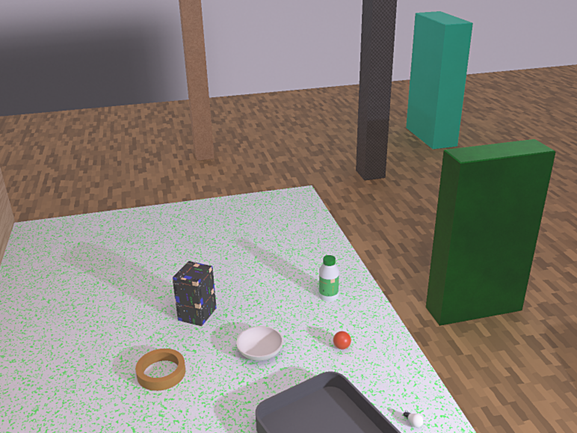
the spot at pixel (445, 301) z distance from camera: 249 cm
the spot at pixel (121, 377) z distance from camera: 124 cm
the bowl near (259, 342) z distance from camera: 132 cm
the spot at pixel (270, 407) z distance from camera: 114 cm
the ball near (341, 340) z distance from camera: 128 cm
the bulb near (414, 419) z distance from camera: 110 cm
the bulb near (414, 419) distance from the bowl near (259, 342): 38 cm
